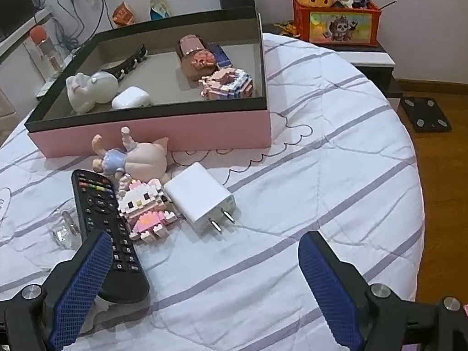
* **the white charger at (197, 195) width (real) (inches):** 2.1
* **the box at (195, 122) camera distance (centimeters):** 25.7
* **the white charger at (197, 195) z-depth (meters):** 0.226
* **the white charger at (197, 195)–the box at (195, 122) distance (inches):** 2.7
